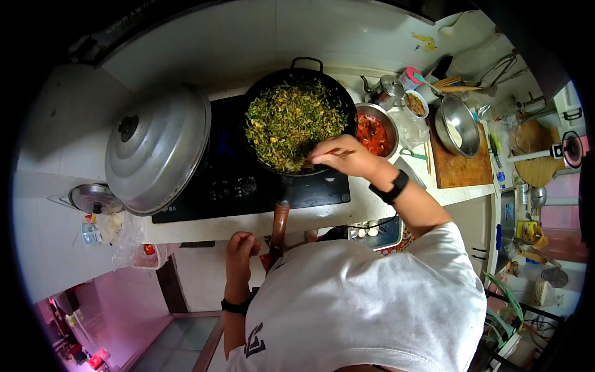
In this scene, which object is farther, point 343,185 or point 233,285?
point 343,185

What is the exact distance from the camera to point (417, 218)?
1.067 ft

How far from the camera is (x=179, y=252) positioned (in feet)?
4.514

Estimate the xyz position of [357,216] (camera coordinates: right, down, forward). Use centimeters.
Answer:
(18.7, 5.9, 64.2)

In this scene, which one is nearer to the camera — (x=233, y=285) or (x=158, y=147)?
(x=158, y=147)

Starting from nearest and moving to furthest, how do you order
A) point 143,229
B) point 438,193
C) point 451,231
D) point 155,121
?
point 451,231 → point 155,121 → point 143,229 → point 438,193

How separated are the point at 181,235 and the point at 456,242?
0.797 metres

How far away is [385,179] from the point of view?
33.6 cm

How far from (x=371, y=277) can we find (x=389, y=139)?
0.561m

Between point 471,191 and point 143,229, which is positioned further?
point 471,191

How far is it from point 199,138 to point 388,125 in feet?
1.998

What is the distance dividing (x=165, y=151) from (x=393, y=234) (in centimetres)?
84.6

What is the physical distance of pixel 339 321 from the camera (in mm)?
180

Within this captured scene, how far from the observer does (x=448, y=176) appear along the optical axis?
0.656m

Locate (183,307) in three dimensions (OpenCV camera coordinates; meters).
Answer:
(-1.083, 0.973, 1.256)

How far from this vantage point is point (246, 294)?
389 millimetres

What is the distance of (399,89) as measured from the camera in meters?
0.507

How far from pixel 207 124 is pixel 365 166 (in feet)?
1.170

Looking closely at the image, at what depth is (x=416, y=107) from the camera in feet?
2.033

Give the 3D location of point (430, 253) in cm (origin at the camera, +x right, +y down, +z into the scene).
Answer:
(19.7, 8.4, 24.1)

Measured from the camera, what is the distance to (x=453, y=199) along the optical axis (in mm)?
688

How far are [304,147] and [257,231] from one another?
1.014 feet

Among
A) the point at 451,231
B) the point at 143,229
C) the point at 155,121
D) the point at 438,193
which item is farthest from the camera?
the point at 438,193
